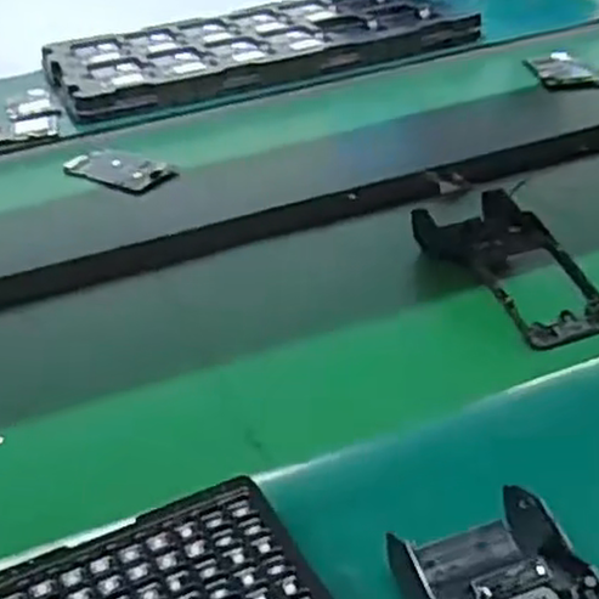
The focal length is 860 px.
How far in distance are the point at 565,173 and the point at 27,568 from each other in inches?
23.44

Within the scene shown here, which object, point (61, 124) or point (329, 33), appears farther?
point (329, 33)

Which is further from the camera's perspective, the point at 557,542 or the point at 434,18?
the point at 434,18

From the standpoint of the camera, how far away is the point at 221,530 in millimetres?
423

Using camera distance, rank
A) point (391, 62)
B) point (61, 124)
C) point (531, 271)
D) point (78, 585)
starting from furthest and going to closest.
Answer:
point (391, 62), point (61, 124), point (531, 271), point (78, 585)

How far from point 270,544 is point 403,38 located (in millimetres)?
957

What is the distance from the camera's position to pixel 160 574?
1.313 ft

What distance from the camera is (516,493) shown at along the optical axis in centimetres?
44.1

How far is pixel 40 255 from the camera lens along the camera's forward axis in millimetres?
844

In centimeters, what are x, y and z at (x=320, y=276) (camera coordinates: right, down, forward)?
(1.8, -2.0, 76.7)

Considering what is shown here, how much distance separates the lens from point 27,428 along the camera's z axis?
0.562 meters

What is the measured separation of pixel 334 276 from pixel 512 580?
1.293 ft

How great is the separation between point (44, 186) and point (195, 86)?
28.9 cm

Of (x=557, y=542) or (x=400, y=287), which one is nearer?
(x=557, y=542)

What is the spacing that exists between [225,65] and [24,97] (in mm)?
285

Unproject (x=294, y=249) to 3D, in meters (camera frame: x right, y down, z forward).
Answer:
(-0.005, -0.044, 0.769)

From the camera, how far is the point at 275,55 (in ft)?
3.909

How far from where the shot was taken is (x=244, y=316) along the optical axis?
782 millimetres

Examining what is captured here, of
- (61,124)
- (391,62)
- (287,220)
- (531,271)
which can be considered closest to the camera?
(531,271)

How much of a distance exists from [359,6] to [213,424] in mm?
993

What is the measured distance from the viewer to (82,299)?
0.749 meters

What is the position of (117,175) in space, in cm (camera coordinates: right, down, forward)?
(-19.8, -13.4, 93.4)

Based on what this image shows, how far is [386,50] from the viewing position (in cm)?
120.8
